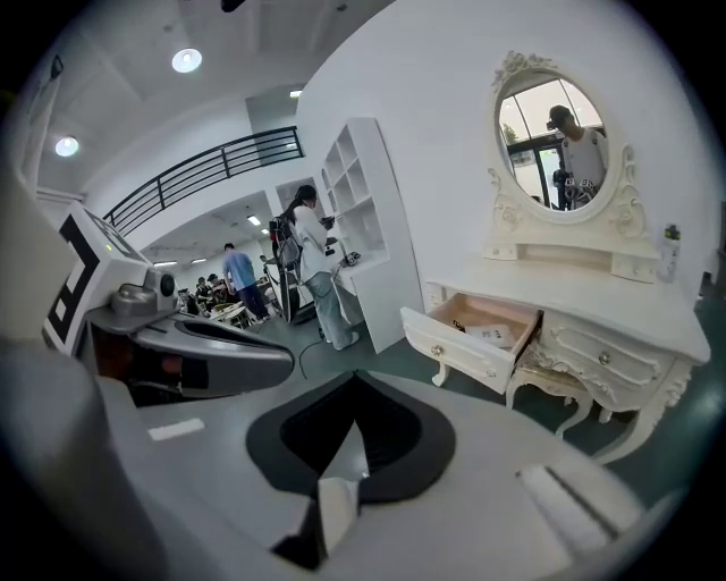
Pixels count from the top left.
the surface at (247,148) z distance from camera: 2.355m
front-most of the surface at (340,198), the surface at (361,159): the surface at (361,159)
the surface at (509,191) distance to camera: 0.541m
the surface at (293,263) distance from the surface at (340,198): 0.929m
distance the surface at (389,158) to the surface at (247,148): 3.166m
line length the surface at (501,333) to the surface at (361,159): 1.311m
closer to viewer the surface at (389,158) vs the surface at (501,333): the surface at (501,333)
